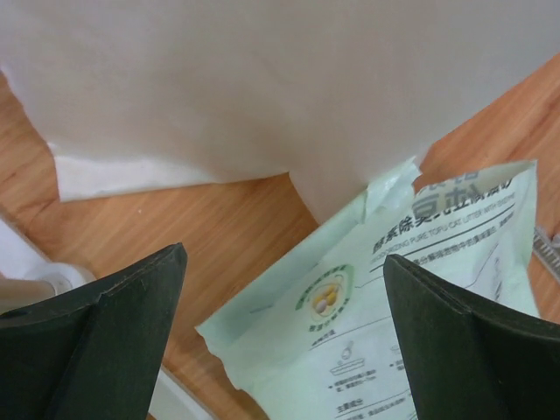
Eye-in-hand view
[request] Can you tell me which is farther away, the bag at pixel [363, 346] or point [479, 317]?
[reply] bag at pixel [363, 346]
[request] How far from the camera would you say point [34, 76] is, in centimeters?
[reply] 20.6
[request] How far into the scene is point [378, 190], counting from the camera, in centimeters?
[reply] 18.0
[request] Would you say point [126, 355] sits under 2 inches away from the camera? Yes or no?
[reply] no
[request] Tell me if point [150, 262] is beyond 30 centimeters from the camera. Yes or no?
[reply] no
